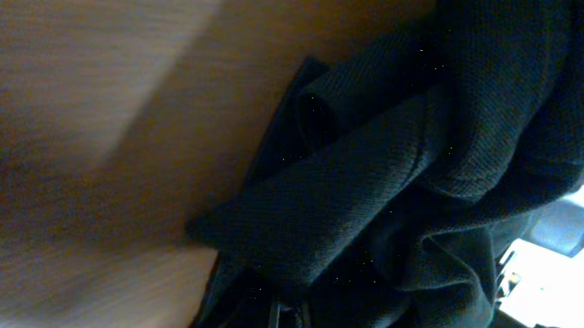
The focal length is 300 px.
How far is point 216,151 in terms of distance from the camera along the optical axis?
0.072m

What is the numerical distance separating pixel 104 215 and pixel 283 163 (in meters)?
0.046

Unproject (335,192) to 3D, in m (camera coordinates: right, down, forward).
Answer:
(0.010, 0.007, 0.069)

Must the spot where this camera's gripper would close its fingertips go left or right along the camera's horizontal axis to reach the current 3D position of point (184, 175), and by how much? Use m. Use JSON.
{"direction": "left", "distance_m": 0.024}

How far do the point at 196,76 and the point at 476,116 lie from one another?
0.064m

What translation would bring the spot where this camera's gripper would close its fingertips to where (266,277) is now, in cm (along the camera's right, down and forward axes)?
(-0.5, -0.7, -2.6)

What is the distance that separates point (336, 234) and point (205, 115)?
0.040 m

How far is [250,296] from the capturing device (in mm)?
67

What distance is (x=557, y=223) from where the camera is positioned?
217.6cm

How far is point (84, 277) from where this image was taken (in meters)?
0.063

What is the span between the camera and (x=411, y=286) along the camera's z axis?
93 millimetres

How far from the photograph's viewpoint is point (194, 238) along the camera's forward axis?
75 millimetres

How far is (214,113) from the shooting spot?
0.223 feet

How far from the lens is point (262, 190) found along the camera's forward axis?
0.074m

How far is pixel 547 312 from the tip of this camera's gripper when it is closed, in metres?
3.016

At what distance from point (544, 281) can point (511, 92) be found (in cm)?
303.0

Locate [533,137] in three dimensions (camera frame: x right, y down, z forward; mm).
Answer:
(66, -8, 81)

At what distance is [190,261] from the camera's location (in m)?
0.079

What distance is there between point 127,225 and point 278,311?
0.124 feet

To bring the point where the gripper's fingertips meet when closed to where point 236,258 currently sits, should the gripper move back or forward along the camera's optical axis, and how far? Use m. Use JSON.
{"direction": "back", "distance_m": 0.023}

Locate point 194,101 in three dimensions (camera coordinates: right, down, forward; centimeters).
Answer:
(-2.1, -1.4, 6.4)
